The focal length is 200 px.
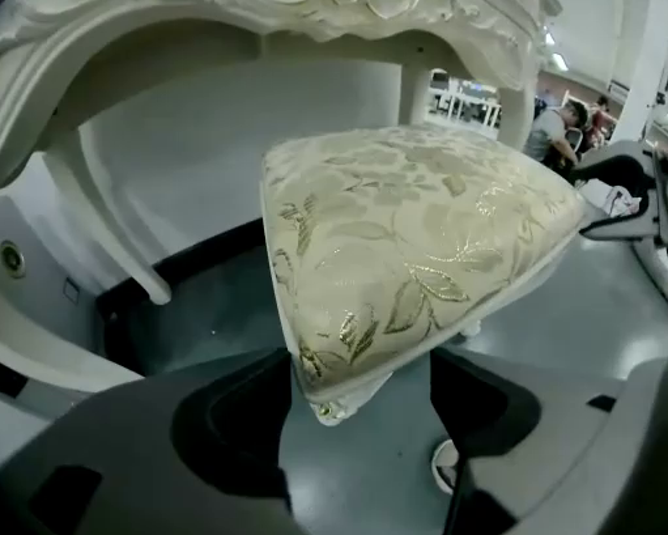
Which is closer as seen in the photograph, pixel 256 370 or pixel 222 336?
pixel 256 370

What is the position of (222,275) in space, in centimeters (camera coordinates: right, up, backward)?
(-35.7, -2.8, -61.0)

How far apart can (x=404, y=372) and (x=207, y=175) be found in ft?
2.315

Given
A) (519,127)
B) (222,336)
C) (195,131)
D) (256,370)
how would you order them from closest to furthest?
(256,370)
(519,127)
(195,131)
(222,336)

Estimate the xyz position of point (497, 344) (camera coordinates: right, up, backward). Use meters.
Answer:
(0.430, -0.219, -0.410)

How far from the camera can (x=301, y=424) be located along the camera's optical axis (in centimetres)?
38.0

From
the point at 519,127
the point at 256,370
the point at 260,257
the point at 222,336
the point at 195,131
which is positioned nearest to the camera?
the point at 256,370

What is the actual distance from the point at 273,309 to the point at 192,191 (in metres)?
0.387

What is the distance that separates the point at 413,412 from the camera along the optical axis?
1.229 ft

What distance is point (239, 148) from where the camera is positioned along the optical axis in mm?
458

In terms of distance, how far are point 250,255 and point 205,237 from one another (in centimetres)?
15.2

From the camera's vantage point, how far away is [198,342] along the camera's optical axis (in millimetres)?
485

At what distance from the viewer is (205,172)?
45.3 cm

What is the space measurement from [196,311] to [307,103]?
2.190 ft

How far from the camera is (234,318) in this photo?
1.726 feet

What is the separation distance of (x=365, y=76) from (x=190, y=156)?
1.777 ft

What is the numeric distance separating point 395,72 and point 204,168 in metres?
0.655

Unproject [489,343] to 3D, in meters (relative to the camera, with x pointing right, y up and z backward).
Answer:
(0.406, -0.213, -0.416)

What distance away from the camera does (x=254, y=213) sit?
23.69 inches

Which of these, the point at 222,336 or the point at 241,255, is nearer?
the point at 222,336

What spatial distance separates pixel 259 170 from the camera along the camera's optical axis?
0.524 metres

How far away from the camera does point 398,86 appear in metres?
0.500
